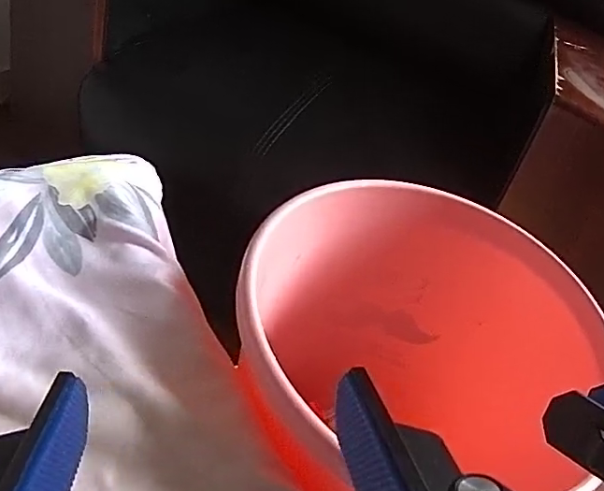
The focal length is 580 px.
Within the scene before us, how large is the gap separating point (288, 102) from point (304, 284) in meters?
0.429

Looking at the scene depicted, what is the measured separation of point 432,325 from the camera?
1.374 ft

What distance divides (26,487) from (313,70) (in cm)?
82.1

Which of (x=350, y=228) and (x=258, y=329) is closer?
(x=258, y=329)

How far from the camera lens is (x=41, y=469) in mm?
83

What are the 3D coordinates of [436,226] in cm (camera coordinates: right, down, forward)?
(9.0, -1.2, 38.0)

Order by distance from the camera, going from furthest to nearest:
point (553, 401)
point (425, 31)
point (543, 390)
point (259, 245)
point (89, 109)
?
point (425, 31) → point (89, 109) → point (543, 390) → point (259, 245) → point (553, 401)

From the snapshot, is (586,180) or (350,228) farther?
(586,180)

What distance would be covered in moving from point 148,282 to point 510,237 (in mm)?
232

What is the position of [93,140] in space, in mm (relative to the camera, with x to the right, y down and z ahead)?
(-280, -142, 734)

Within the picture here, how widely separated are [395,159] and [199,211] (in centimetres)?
25.1

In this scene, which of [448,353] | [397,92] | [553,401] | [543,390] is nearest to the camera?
[553,401]

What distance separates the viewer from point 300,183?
0.648 meters

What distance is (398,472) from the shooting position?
0.086 metres

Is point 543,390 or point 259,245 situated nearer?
point 259,245

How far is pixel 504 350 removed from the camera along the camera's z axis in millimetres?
384

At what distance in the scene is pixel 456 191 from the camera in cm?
69.3

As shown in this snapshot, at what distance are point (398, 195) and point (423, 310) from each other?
0.099 meters

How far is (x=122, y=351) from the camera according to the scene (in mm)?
255

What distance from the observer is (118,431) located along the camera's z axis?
0.227 m

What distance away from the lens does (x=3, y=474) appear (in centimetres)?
7.6

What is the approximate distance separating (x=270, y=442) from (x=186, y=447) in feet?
0.117

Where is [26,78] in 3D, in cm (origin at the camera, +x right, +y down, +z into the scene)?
(-41.7, -26.0, 78.8)
